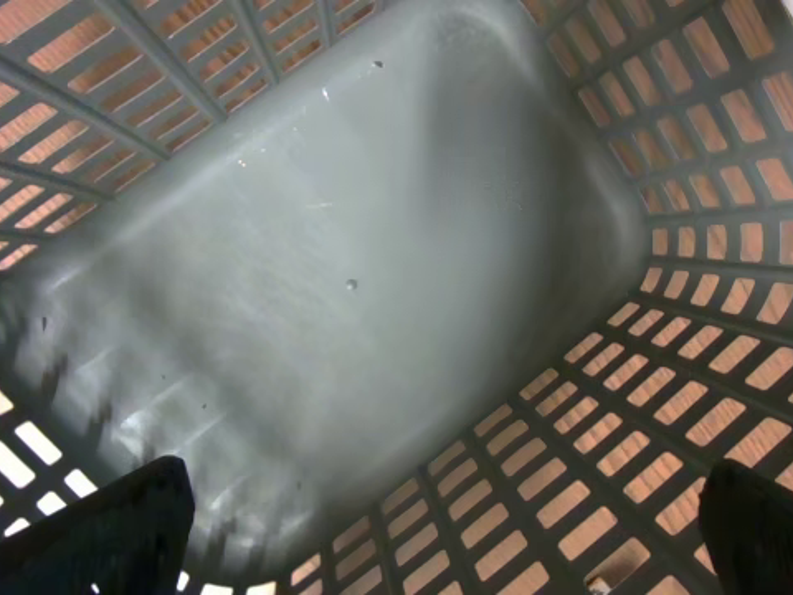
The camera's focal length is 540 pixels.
how far left right up down to get on the grey basket seen at (x=774, y=108)
Use centimeters.
14.6 centimetres right; 4.4 centimetres up.
fingertips to the grey basket seen at (x=774, y=108), forward component along the gripper's pointing direction only? Use centimeters.
About 17.6 centimetres.
